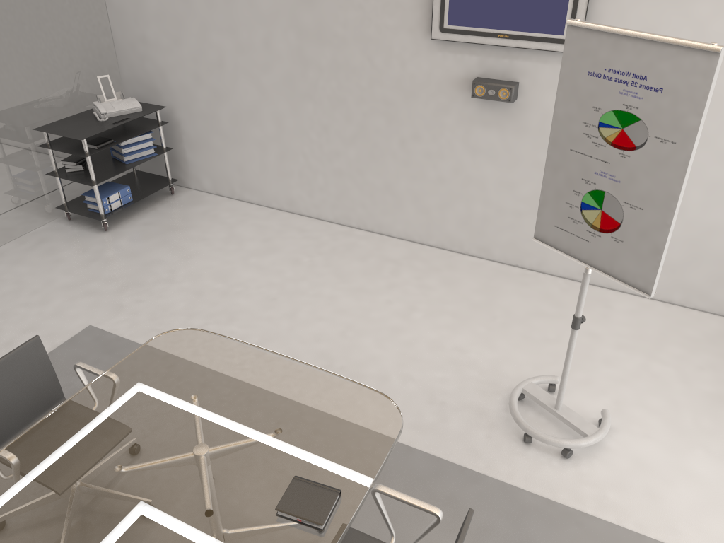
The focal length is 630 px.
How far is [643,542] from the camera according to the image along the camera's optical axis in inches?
113

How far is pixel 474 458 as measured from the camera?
331 centimetres

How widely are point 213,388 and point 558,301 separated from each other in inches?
109

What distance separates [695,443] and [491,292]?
67.1 inches

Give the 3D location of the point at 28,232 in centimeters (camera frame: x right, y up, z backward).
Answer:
(-291, 34, -548)

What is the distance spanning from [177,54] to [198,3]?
21.2 inches

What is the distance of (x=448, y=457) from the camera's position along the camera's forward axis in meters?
3.31

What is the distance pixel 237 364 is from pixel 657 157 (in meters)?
1.99

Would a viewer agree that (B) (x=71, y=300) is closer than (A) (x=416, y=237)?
Yes

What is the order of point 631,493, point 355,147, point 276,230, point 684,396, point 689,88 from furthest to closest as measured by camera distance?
point 276,230 > point 355,147 > point 684,396 > point 631,493 > point 689,88

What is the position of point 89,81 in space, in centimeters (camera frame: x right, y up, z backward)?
(-246, 171, -566)

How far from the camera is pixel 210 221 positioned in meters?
5.65

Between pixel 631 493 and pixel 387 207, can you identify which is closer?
pixel 631 493

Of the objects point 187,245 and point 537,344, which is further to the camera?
point 187,245

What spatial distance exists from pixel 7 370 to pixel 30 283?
87.5 inches

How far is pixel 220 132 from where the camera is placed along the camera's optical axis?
574 centimetres

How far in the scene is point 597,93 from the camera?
265 cm

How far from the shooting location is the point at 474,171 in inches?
187

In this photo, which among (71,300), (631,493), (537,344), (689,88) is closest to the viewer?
(689,88)

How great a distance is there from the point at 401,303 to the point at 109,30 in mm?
3753

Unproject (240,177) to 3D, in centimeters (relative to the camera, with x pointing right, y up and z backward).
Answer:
(-115, 88, -589)

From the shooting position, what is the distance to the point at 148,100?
5.97 m

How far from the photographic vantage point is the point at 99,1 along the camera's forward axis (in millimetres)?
5557
